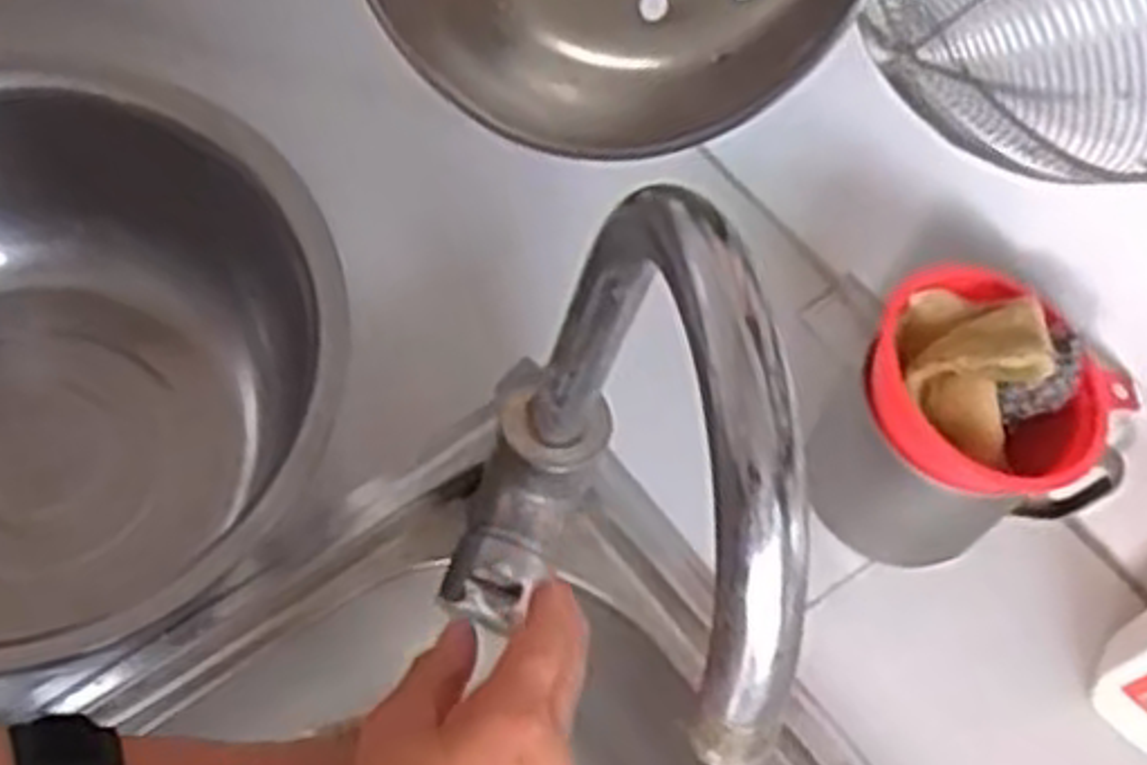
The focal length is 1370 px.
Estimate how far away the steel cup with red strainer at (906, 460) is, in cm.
60.1
